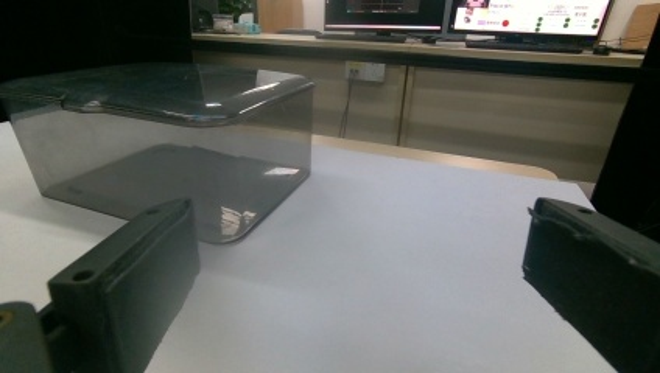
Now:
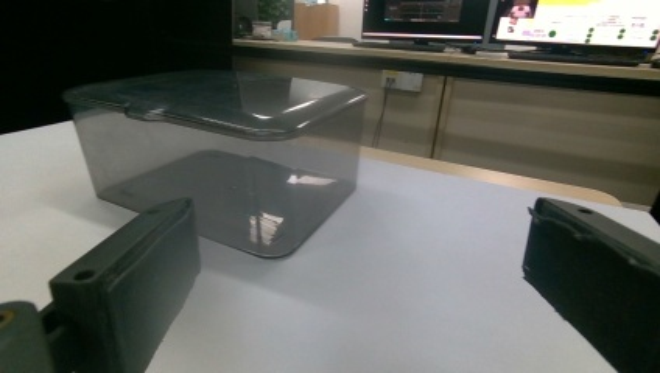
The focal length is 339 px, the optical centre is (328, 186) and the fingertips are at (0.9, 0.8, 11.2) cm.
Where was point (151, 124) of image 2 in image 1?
[90, 116]
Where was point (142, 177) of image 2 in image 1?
[88, 173]
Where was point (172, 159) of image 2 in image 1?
[116, 151]
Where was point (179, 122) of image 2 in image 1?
[119, 112]
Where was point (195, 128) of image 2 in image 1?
[135, 118]
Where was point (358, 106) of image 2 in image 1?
[307, 93]
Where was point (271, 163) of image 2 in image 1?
[215, 153]
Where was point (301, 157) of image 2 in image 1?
[246, 143]
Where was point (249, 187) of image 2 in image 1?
[204, 178]
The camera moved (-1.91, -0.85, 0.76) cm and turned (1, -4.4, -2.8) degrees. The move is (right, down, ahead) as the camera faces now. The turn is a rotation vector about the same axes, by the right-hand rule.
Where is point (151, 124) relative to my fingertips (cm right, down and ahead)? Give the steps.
Same point in image 1: (90, 116)
Lens distortion: small
Without the rotation = (90, 116) rotated by (-1, 4.4, 2.8) degrees = (131, 115)
Disparity in x = 131 - 151 = -20 px
Pixels from centre = 131 - 328 = -197 px
Depth = (focal length * move right - pixels from centre * move ahead) / disparity = (339 * (-1.91) - (-197) * 0.76) / (-20) = (-647.49 - (-149.72)) / (-20) = -497.77 / (-20) = 24.9 cm
Right of the camera = (x - centre x) * depth / focal length = (151 - 328) * 24.9 / 339 = -13.0 cm
Down from the camera = (y - centre y) * depth / focal length = (124 - 186) * 24.9 / 339 = -4.6 cm
Offset = (right, down, depth) - fingertips = (-13.0, -4.6, 24.9) - (0.9, 0.8, 11.2) = (-13.9, -5.4, 13.7) cm
Between the fingers? no
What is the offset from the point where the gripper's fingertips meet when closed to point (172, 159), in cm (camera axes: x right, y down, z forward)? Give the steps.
Same point in image 1: (116, 151)
Lens distortion: small
Without the rotation = (116, 151) rotated by (-1, 4.4, 2.8) degrees = (153, 149)
Disparity in x = 153 - 172 = -19 px
Pixels from centre = 153 - 328 = -175 px
Depth = (focal length * move right - pixels from centre * move ahead) / disparity = (339 * (-1.91) - (-175) * 0.76) / (-19) = (-647.49 - (-133)) / (-19) = -514.49 / (-19) = 27.1 cm
Right of the camera = (x - centre x) * depth / focal length = (172 - 328) * 27.1 / 339 = -12.5 cm
Down from the camera = (y - centre y) * depth / focal length = (159 - 186) * 27.1 / 339 = -2.2 cm
Offset = (right, down, depth) - fingertips = (-12.5, -2.2, 27.1) - (0.9, 0.8, 11.2) = (-13.4, -3.0, 15.9) cm
Between the fingers? no
